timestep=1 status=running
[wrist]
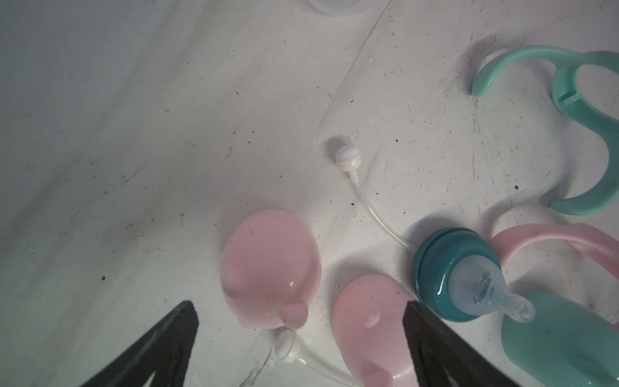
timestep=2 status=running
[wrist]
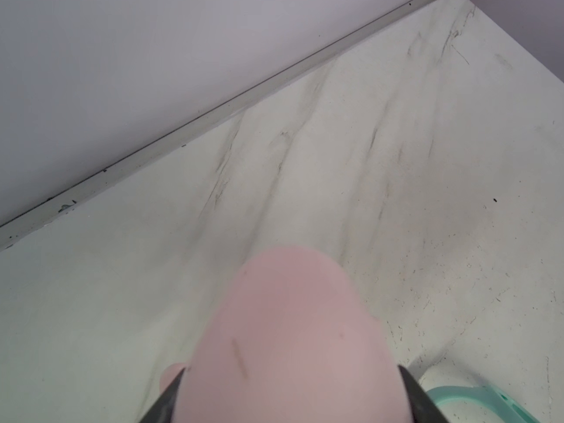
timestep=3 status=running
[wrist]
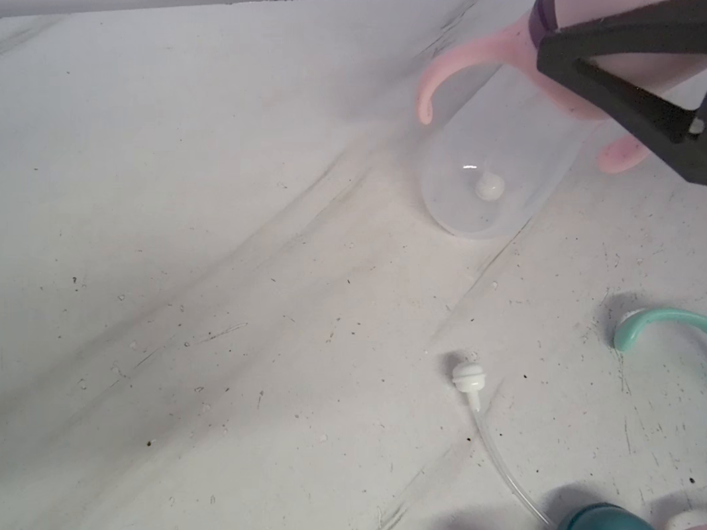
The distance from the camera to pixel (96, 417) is 0.217 meters.
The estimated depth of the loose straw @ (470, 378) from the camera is 0.281 meters.
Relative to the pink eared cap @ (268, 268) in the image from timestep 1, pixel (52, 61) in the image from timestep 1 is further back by 0.026 meters.
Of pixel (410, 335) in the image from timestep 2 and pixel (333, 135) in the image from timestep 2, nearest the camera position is pixel (410, 335) in the image from timestep 2.
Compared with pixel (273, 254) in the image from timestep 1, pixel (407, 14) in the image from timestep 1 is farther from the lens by 0.045 meters.
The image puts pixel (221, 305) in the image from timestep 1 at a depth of 0.162 meters.
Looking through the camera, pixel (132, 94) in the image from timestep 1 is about 0.151 meters away.
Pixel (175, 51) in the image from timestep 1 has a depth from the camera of 0.152 meters.
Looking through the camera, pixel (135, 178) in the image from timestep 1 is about 0.153 meters away.
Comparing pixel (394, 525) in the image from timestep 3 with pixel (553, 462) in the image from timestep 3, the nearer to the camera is pixel (394, 525) in the image from timestep 3.
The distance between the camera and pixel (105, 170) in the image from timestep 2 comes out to 0.323 meters.
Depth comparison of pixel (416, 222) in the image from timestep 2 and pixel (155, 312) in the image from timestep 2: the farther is pixel (416, 222) in the image from timestep 2.
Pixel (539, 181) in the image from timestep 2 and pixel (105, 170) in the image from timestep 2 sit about 0.502 meters from each other.
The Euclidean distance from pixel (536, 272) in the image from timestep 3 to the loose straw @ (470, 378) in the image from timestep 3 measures 0.106 meters.
